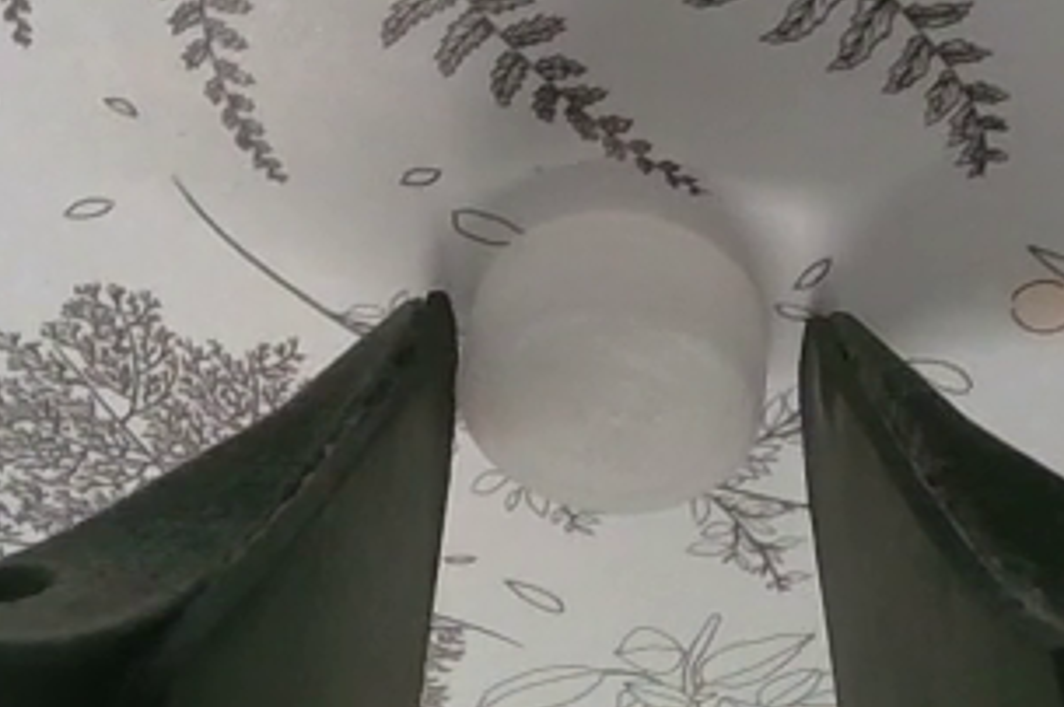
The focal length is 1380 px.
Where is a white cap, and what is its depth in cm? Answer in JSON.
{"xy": [614, 348], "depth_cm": 13.8}
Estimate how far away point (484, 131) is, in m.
0.14
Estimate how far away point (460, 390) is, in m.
0.14
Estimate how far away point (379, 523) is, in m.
0.10
